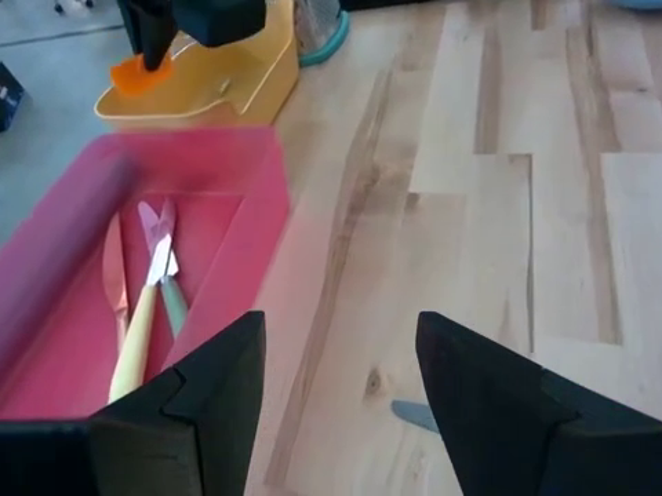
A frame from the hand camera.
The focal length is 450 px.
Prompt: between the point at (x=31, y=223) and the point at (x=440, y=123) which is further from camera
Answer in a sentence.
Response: It would be the point at (x=440, y=123).

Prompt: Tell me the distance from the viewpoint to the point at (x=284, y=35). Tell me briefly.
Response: Somewhere near 472 mm.

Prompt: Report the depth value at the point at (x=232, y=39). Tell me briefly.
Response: About 314 mm.

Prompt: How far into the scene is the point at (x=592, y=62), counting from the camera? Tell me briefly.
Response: Approximately 400 mm.

